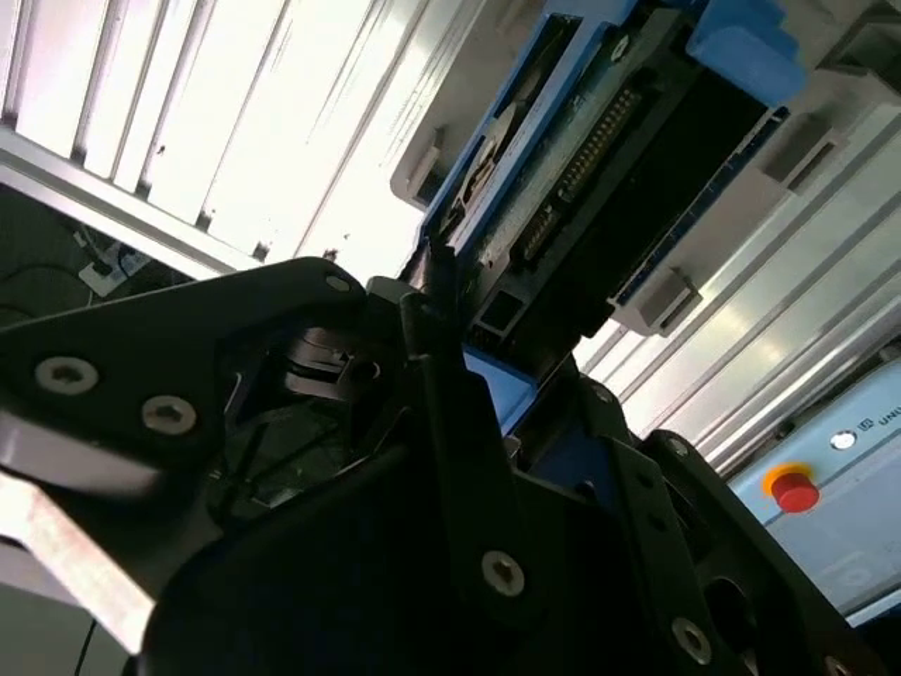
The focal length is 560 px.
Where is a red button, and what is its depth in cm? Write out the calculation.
Location: (796, 493)
Edge pixels: (786, 473), (804, 510)
Span in the image = sqrt((804 - 786)^2 + (510 - 473)^2) = 41 px
True span: about 2.9 cm
Distance from the camera = focal length * true span / span in the image = 560 * 2.9 / 41 = 39.6 cm
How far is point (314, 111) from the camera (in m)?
0.324
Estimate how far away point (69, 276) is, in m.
1.308
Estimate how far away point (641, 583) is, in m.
0.074
